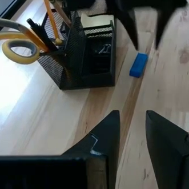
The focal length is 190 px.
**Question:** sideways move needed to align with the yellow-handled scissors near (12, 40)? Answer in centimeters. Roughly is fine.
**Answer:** Left by 14 centimeters

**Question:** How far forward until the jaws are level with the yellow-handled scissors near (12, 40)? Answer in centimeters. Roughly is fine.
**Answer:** About 13 centimeters

